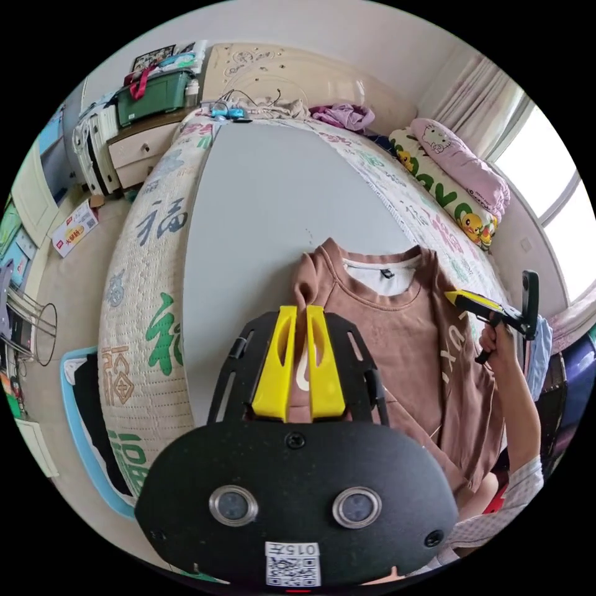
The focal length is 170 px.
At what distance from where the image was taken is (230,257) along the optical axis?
229 mm

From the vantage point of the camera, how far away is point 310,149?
500 millimetres

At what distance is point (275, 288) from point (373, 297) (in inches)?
5.82

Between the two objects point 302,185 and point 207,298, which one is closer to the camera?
point 207,298

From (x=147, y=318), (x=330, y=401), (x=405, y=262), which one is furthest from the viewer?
(x=405, y=262)

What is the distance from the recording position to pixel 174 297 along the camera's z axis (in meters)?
0.20

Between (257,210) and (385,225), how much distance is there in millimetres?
311

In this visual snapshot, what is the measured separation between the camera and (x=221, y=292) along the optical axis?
20.7cm

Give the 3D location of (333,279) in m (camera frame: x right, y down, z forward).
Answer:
(0.046, -0.033, 0.240)

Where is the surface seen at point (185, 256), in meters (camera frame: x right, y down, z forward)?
(-0.169, -0.067, 0.218)

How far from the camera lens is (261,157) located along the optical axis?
37.9 centimetres

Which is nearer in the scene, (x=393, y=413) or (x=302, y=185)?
(x=393, y=413)

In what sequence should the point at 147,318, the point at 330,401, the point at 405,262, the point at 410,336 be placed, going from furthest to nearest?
the point at 405,262, the point at 410,336, the point at 147,318, the point at 330,401

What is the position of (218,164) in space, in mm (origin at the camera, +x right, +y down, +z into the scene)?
(-204, -342, 323)

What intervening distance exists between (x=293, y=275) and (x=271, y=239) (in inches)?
2.80

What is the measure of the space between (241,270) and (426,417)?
364mm

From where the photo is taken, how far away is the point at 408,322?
258 millimetres

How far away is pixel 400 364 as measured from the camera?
0.741 ft

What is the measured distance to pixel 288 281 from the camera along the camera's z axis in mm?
238

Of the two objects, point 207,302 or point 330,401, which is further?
point 207,302

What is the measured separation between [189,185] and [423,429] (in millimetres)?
660

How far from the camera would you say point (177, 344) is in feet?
0.59

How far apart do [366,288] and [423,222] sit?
0.50 metres
